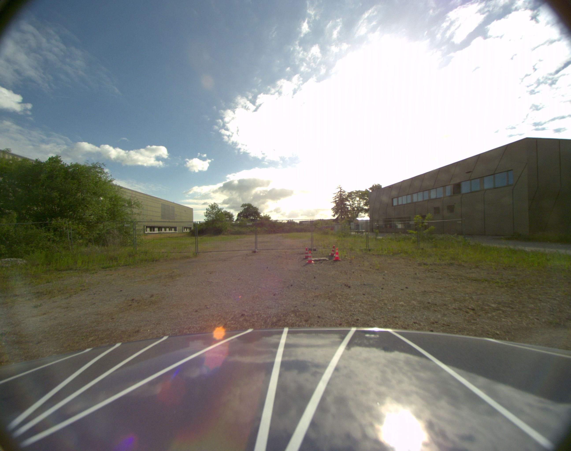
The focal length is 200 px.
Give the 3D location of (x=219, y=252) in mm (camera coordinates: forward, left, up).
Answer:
(13422, 4458, -1687)

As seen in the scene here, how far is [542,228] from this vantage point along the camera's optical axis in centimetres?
2027

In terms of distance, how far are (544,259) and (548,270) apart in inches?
119

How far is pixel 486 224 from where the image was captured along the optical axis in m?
23.9

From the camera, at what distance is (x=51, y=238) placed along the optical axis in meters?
10.9

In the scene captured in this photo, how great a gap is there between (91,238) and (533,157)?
130ft

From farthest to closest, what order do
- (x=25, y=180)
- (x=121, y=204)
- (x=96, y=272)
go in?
(x=121, y=204), (x=25, y=180), (x=96, y=272)

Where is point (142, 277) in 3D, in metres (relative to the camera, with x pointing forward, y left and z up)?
(7.16, 5.16, -1.78)

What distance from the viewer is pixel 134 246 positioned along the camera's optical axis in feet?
46.2

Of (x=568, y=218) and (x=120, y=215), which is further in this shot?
(x=568, y=218)

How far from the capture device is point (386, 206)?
142 feet

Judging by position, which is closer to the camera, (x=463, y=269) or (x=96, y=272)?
(x=463, y=269)

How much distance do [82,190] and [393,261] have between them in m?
19.8

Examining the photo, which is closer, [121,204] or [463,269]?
[463,269]

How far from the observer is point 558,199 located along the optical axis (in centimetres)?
2049

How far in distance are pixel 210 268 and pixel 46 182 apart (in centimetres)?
1276

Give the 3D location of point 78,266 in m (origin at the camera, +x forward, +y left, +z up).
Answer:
(8.35, 8.65, -1.60)

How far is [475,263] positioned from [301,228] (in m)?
64.7

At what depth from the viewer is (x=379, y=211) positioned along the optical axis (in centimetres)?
4570

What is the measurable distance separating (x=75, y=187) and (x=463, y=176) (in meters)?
39.8

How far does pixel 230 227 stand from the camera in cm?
5352

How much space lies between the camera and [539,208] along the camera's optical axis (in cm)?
2026

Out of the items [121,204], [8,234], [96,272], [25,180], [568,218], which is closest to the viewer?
[96,272]
